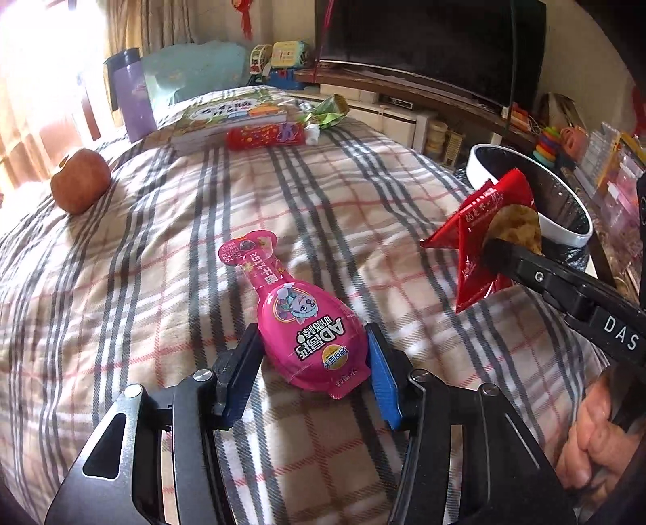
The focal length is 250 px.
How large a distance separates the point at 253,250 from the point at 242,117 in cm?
24.8

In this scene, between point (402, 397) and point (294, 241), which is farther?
point (294, 241)

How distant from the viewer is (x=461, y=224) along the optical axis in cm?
10.9

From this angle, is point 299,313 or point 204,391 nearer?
point 204,391

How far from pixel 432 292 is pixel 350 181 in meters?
0.122

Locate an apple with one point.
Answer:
[81, 182]

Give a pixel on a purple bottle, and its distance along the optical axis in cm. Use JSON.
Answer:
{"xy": [131, 95], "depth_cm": 26.8}

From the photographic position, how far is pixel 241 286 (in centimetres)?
14.4

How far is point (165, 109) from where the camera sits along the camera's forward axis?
0.452 metres

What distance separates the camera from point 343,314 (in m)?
0.110

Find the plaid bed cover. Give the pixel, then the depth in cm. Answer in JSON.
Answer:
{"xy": [170, 226], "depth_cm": 18.1}

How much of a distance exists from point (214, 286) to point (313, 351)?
0.078 metres

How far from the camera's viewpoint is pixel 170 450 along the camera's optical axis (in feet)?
0.275

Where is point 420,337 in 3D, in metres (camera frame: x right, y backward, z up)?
(0.061, -0.125, -0.040)

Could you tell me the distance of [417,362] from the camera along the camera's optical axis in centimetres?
11.5

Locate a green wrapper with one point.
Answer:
(327, 111)

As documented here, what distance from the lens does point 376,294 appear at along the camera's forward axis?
145 millimetres

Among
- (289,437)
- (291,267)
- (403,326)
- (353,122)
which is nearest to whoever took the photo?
(289,437)

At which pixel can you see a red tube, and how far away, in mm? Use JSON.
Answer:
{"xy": [265, 135], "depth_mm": 259}

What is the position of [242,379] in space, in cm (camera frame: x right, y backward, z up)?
(-2.5, -8.3, -4.2)

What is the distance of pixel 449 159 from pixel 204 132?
44.76 inches

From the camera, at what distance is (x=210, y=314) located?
0.434ft
